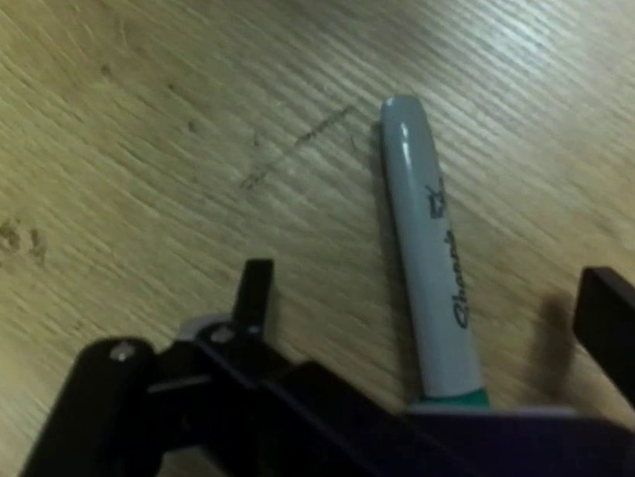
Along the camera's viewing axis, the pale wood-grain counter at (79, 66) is 18.3 centimeters out.
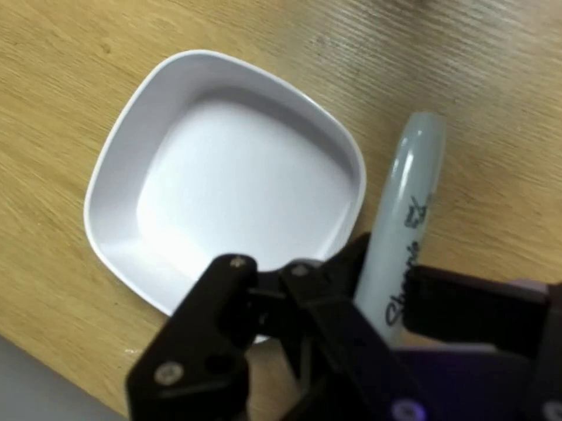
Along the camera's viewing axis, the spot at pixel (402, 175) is 14.0 centimeters out.
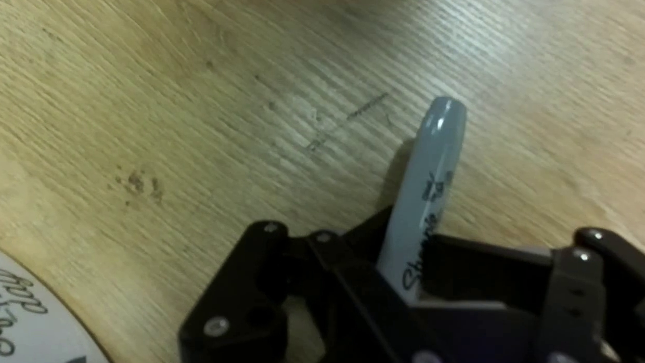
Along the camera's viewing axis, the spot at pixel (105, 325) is 15.5 centimeters out.
